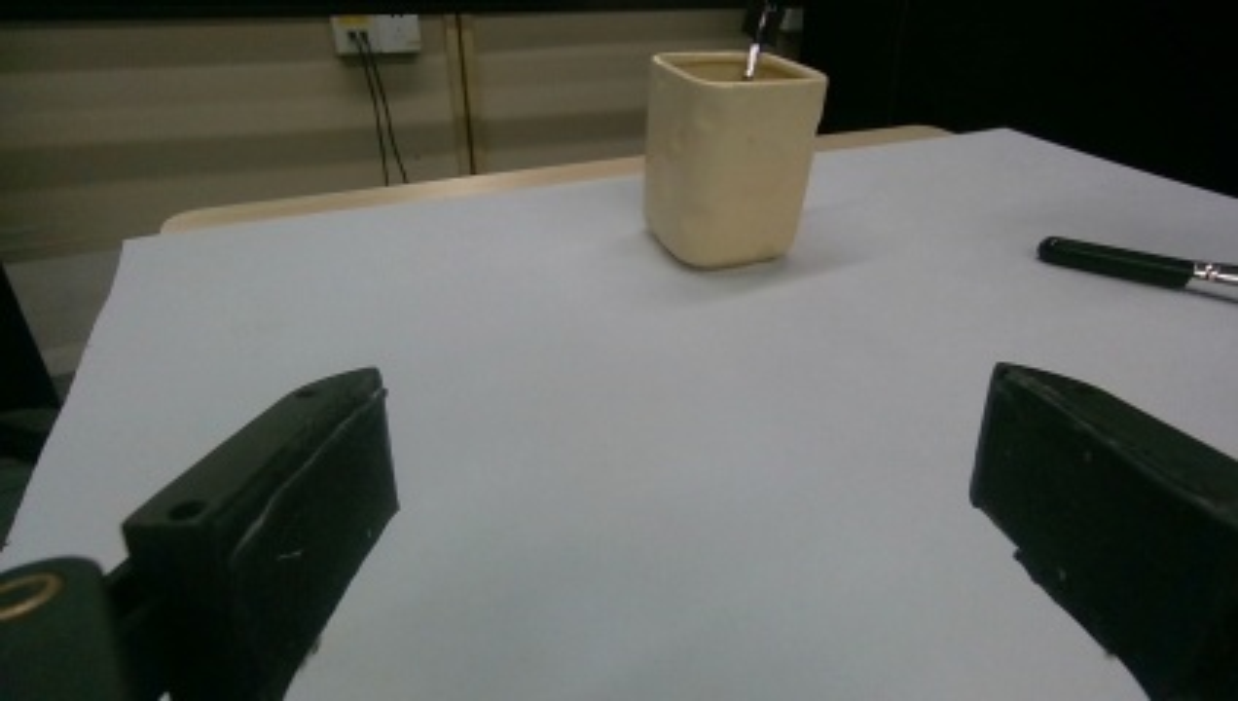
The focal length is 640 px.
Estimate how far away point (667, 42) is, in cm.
164.4
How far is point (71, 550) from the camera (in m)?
0.21
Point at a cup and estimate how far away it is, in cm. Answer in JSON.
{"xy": [731, 153], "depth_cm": 33.6}
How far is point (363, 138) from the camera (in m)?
1.41
